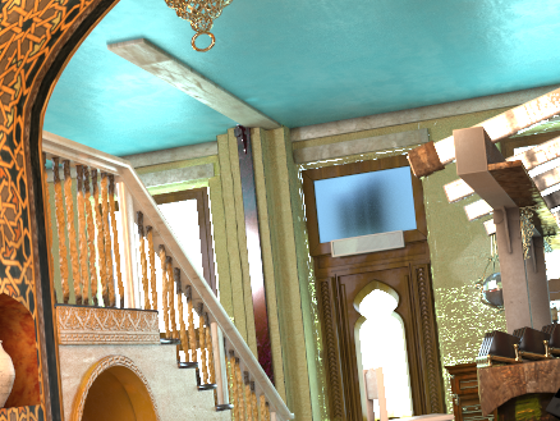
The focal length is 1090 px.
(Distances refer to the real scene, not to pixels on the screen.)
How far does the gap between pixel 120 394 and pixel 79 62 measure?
11.7ft

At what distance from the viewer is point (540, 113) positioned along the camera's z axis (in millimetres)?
6367

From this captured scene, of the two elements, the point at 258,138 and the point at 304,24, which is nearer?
the point at 304,24

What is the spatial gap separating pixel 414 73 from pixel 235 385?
3941mm

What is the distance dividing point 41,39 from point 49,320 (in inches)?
67.2

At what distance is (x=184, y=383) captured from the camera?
8816 mm

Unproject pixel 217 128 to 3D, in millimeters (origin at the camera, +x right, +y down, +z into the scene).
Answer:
(-726, -967, 13423)

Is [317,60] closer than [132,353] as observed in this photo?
No

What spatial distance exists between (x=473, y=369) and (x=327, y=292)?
2276 millimetres

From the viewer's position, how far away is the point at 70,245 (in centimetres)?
767

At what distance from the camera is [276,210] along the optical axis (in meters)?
13.4

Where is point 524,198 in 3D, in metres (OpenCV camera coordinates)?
(1.66, -0.08, 7.26)

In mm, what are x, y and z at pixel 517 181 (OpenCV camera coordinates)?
(1433, -181, 6497)

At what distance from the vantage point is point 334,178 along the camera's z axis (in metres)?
13.8

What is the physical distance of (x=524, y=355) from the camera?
6469 mm

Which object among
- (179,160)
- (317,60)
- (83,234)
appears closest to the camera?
(83,234)

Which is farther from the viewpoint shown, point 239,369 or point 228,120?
point 228,120

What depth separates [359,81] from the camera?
11.9 meters

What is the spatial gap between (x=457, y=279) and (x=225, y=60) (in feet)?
13.5

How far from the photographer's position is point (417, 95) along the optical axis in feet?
41.7

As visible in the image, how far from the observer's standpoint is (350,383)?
13440 millimetres

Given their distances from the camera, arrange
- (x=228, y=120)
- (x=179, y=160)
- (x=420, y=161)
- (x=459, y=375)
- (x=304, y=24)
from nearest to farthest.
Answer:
(x=420, y=161) → (x=304, y=24) → (x=459, y=375) → (x=228, y=120) → (x=179, y=160)

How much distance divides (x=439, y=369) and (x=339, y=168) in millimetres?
2812
